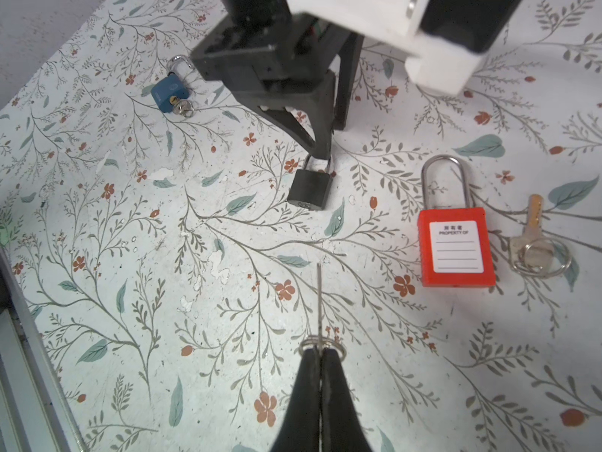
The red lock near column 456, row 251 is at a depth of 5.8 in.
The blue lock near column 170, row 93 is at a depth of 11.8 in.
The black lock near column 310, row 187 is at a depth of 8.1 in.
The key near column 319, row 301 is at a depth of 7.4 in.
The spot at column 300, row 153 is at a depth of 9.2 in.
